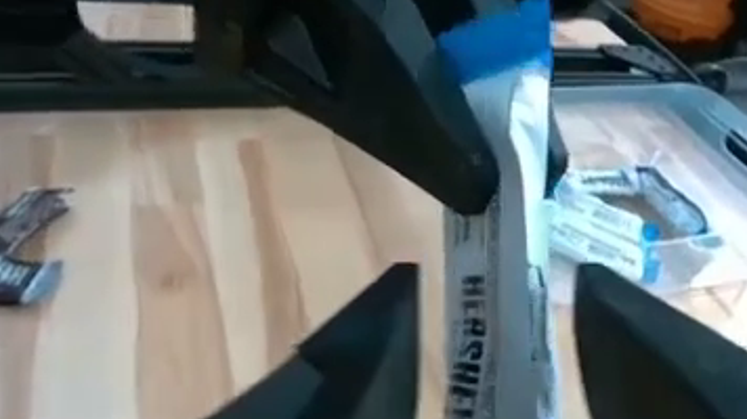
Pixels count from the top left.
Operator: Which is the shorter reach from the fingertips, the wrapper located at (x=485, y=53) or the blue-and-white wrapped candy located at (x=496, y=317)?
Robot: The blue-and-white wrapped candy
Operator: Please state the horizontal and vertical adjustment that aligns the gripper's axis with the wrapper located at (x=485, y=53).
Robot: Left 4 mm, then up 36 mm
